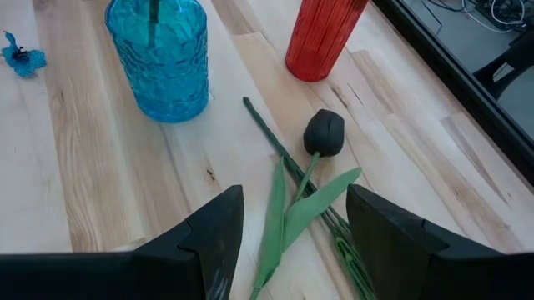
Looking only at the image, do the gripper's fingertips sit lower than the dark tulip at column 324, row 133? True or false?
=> true
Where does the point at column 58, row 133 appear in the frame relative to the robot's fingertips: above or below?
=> above
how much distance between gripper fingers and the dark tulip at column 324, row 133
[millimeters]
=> 124 mm
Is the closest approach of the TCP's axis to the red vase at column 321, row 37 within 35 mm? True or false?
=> false
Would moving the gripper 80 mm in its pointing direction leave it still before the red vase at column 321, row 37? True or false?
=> true
